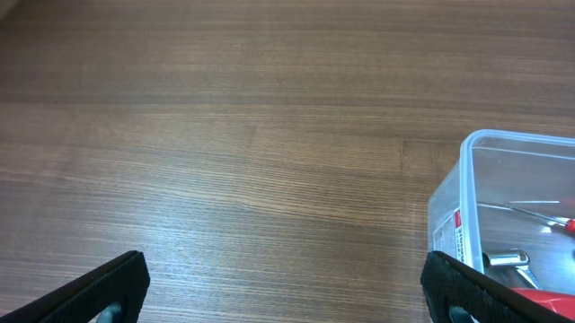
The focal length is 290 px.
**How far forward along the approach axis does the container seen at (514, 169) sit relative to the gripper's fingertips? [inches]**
I'd say 5.0 inches.

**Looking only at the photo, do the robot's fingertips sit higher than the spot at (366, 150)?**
No.

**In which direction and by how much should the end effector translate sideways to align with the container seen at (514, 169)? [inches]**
Roughly 6.9 inches right.

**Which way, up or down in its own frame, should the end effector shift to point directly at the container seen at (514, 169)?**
Go down.

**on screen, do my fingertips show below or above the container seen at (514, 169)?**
In the shot, the fingertips are below the container seen at (514, 169).

